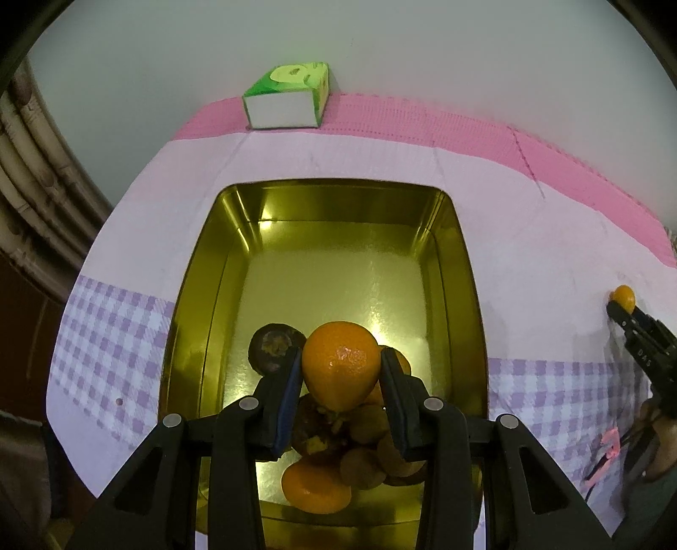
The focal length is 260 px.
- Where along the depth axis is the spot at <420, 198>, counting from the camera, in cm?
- 18.1 cm.
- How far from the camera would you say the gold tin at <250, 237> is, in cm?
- 21.0 cm.
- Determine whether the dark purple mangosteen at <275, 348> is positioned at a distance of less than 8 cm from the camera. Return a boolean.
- False
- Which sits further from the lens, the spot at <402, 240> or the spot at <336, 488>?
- The spot at <402, 240>.
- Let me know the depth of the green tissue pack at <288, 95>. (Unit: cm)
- 25.0 cm.
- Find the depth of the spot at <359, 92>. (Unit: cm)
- 34.0 cm.
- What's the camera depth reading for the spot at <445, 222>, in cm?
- 17.6 cm.
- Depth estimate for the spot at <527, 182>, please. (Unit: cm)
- 25.5 cm.
